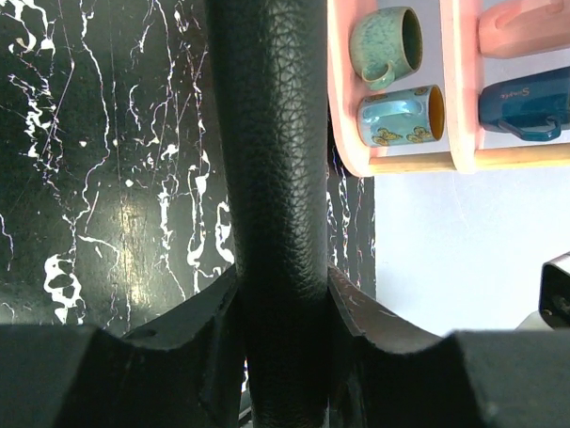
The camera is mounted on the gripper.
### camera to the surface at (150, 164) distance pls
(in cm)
Approx. 34.2 centimetres

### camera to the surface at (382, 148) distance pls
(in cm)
Approx. 65.8 centimetres

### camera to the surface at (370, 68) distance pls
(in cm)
Approx. 54.8 centimetres

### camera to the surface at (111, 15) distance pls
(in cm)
Approx. 31.1 centimetres

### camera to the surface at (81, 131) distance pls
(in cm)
Approx. 29.4 centimetres

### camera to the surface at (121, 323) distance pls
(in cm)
Approx. 32.3 centimetres

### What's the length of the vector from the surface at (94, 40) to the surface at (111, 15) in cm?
Approx. 3.0 centimetres

